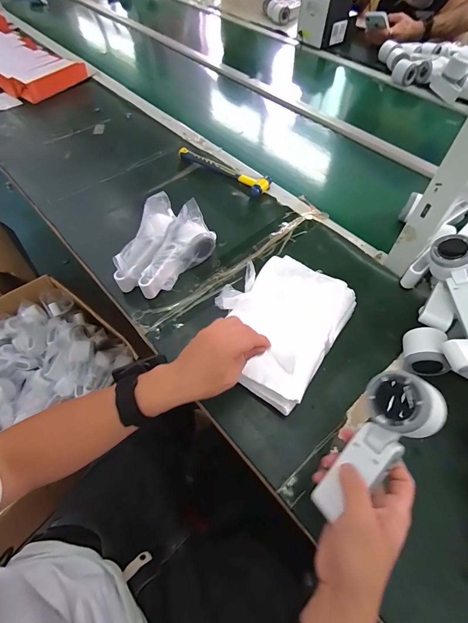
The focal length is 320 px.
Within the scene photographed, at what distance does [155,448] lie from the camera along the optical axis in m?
0.61

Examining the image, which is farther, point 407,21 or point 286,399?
point 407,21

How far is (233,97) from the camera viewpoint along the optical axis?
159.5cm

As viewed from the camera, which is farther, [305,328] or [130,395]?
[305,328]

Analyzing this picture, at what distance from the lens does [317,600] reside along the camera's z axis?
0.29m

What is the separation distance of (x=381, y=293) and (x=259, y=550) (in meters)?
0.50

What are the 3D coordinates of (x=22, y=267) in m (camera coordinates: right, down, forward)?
(-0.815, -0.169, 1.241)

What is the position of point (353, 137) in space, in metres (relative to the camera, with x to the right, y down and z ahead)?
(0.321, -0.468, 0.863)

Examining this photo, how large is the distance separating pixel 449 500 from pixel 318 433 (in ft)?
0.56

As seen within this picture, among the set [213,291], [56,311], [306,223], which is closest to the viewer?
[213,291]

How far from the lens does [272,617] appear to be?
48.2 cm

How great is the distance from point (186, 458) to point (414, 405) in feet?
2.88

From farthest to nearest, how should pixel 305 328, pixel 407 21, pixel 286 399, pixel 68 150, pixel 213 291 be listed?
pixel 407 21, pixel 68 150, pixel 213 291, pixel 305 328, pixel 286 399

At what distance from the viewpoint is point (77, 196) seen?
72.0cm

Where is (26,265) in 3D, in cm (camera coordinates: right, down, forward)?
(-81.3, -18.0, 126.0)

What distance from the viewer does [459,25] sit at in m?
1.12

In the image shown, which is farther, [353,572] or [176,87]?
[176,87]

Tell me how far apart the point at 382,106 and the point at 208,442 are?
4.403 feet

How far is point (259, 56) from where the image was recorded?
65.16 inches

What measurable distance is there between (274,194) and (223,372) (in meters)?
0.50

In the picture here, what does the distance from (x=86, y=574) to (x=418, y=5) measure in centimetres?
200.0

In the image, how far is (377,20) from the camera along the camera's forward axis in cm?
110.8

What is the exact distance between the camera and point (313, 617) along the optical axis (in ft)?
0.94
